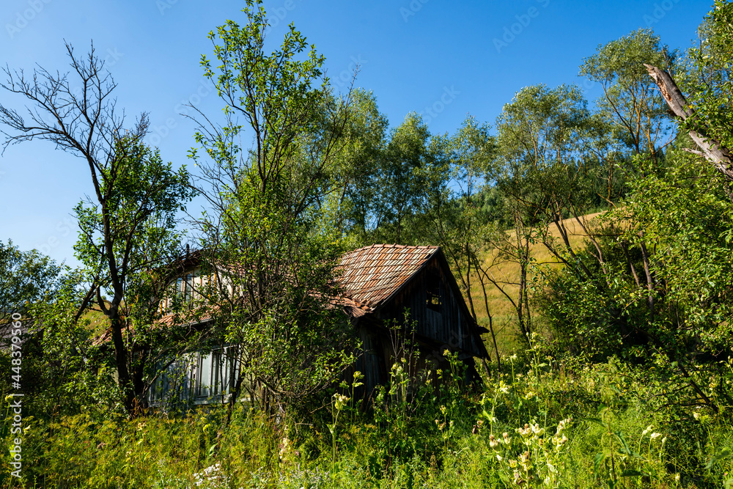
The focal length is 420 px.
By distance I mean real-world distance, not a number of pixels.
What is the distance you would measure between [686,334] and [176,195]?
985 cm

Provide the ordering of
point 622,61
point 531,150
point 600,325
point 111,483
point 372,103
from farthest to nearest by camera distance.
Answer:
1. point 372,103
2. point 531,150
3. point 622,61
4. point 600,325
5. point 111,483

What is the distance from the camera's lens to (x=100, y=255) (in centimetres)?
862

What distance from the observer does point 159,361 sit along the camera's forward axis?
8.69 metres

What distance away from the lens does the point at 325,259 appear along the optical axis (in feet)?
26.6

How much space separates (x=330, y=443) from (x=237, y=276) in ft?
10.9

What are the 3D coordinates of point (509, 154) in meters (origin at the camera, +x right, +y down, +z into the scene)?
(6.67, -4.22, 19.56)

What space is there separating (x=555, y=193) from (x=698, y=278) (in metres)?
13.9

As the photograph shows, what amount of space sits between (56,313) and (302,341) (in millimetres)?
4852

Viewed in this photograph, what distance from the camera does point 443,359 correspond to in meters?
14.1

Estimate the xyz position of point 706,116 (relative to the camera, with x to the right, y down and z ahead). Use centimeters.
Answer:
(478, -180, 587)

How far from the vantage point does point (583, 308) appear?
6.77 meters

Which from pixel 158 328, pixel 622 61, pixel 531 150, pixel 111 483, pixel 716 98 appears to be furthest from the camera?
pixel 531 150

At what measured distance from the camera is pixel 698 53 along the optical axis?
6.25 metres

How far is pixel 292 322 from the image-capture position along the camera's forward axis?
23.8 feet

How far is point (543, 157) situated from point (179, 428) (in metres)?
18.5

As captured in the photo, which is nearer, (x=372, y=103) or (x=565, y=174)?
(x=565, y=174)

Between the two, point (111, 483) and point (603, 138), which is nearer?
point (111, 483)

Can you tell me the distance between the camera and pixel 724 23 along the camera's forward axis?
625 cm

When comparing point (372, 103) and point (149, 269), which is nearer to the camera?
point (149, 269)

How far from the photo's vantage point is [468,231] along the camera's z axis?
74.9 ft

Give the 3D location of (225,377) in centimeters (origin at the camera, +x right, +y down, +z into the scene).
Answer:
(-380, 359, 1124)

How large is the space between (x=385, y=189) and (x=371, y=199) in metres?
0.98
